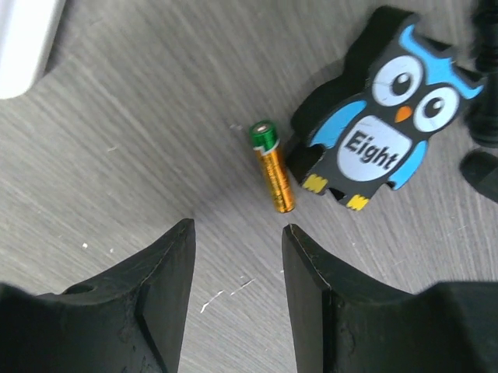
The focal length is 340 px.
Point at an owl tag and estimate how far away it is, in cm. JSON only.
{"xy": [367, 120], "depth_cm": 12.1}
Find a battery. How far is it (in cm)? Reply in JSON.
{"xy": [264, 136], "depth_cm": 12.8}
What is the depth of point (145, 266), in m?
0.089
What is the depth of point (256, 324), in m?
0.214
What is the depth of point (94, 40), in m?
0.105
